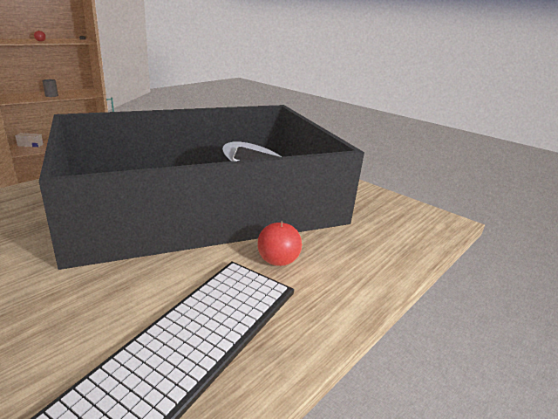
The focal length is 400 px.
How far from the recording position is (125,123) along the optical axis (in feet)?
3.228

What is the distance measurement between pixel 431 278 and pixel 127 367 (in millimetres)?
543

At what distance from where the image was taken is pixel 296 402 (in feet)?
1.640

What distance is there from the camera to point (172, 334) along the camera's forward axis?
558 millimetres

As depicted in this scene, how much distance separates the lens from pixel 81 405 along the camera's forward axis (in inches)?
17.59

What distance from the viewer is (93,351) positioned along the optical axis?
0.536 m

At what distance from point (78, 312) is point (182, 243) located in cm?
22.4

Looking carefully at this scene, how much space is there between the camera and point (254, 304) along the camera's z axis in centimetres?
62.6

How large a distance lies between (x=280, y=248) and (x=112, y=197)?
0.986 feet

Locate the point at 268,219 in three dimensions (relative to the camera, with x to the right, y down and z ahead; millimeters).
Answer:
(-21, 20, 816)

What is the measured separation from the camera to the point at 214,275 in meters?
0.685

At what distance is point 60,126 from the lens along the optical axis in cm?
90.0

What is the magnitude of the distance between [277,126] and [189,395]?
2.733ft

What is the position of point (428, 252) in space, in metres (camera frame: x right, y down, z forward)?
(0.301, 0.087, 0.836)

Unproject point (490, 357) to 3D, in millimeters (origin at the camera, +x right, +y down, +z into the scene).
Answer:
(855, 600, 1697)

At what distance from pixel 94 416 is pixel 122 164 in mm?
716

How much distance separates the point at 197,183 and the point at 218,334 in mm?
275

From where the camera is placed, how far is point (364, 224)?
91.7 cm
